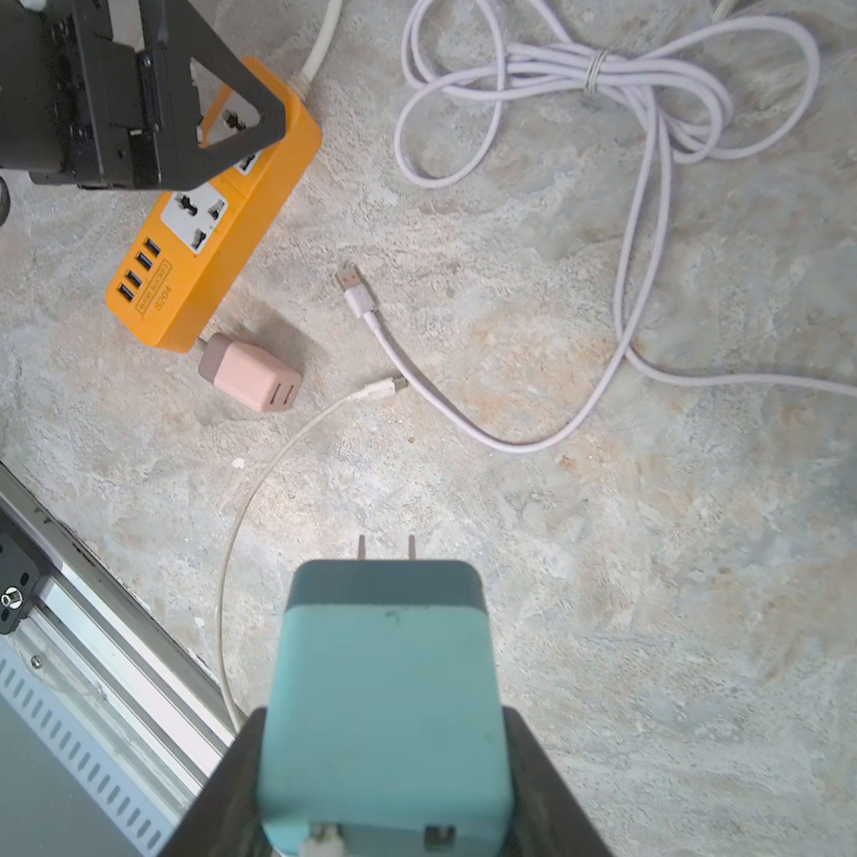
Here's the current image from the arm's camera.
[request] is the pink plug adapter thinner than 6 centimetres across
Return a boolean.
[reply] True
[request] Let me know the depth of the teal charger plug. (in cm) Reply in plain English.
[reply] Depth: 7.2 centimetres.
